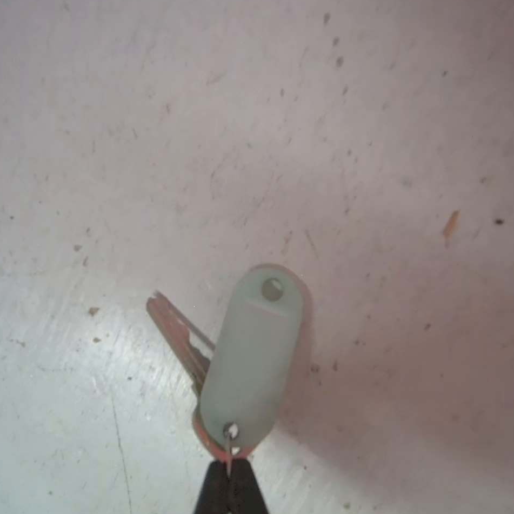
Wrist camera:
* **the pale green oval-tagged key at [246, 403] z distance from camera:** 10.6 cm
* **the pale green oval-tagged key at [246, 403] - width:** 2.3 cm
